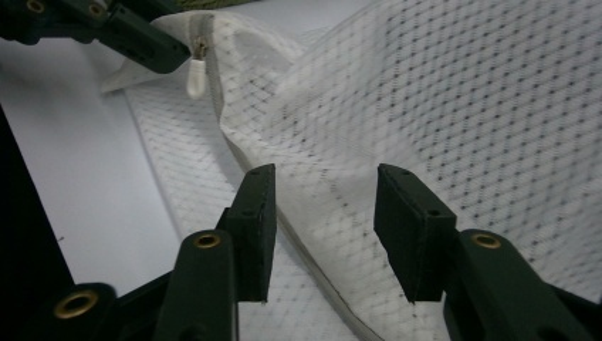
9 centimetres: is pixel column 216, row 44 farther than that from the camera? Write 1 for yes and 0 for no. 1
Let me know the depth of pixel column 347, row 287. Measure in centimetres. 14.9 centimetres
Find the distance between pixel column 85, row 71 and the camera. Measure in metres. 0.188 metres
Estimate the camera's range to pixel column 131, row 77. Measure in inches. 7.0 inches
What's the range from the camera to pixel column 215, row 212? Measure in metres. 0.156 metres
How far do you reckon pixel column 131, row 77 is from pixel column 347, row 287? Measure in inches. 6.5 inches
